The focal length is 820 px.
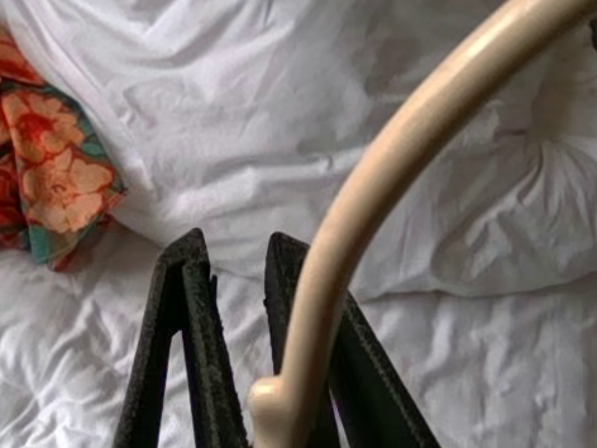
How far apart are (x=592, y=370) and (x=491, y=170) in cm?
26.7

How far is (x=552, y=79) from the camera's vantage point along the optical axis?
3.586 ft

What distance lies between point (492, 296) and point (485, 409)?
0.158m

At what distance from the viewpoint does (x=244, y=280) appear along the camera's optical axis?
92.3 centimetres

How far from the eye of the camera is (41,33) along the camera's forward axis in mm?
899

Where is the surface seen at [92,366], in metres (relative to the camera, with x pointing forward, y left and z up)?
(0.787, 0.205, -0.141)

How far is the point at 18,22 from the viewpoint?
91.5cm

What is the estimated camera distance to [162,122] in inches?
33.16

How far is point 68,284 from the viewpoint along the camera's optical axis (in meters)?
0.845

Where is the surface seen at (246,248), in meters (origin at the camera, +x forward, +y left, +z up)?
(0.881, 0.059, -0.027)

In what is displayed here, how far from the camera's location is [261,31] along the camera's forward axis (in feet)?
2.668

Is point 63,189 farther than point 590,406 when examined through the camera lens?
No

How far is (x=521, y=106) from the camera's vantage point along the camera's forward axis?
0.963 metres

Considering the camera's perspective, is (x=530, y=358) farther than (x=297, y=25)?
Yes

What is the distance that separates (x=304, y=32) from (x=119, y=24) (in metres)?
0.195

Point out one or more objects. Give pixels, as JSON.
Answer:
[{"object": "hanger", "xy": [442, 103]}]

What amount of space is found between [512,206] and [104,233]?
452mm

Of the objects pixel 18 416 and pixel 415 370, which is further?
pixel 415 370
